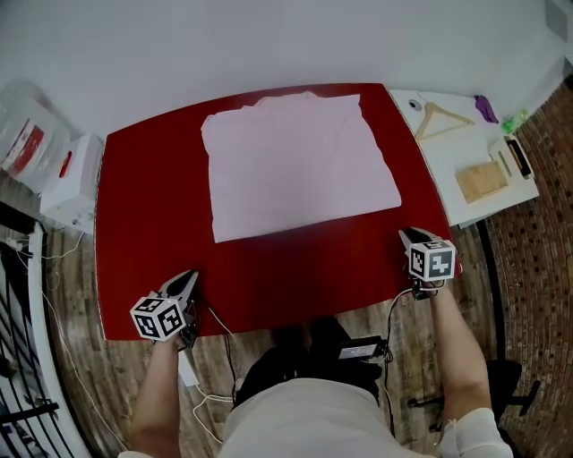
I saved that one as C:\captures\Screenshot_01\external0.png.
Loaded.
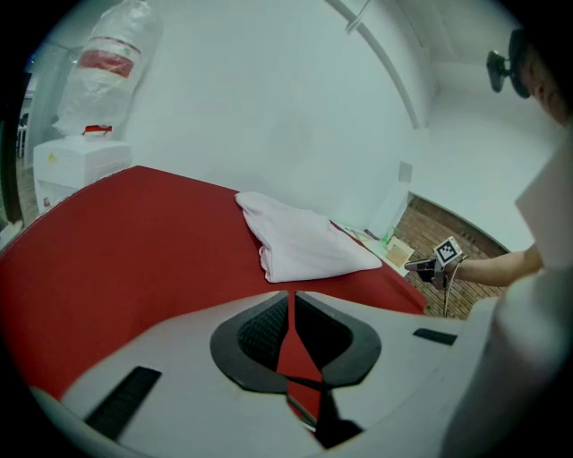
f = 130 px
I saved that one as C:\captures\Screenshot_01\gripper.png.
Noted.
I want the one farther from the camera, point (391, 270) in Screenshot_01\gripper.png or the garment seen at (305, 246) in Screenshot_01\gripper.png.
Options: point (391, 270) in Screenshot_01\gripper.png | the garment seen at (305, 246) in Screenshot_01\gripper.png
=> point (391, 270) in Screenshot_01\gripper.png
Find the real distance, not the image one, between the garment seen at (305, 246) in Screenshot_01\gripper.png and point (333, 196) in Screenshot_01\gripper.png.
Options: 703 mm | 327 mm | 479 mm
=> 703 mm
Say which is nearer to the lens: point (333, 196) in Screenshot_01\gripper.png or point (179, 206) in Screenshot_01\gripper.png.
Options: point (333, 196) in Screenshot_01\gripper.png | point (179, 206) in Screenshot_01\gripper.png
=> point (179, 206) in Screenshot_01\gripper.png
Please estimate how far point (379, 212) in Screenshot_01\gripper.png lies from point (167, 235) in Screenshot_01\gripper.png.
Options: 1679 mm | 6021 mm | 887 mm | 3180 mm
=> 1679 mm
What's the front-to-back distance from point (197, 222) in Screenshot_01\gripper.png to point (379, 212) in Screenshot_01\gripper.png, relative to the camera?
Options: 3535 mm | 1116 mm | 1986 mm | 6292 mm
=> 1116 mm
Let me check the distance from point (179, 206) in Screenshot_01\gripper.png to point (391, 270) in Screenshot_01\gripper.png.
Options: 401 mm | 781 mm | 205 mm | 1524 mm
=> 781 mm
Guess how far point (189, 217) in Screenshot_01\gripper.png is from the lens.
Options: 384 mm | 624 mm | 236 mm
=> 236 mm
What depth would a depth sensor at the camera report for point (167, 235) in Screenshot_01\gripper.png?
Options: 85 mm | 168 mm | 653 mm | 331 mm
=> 168 mm
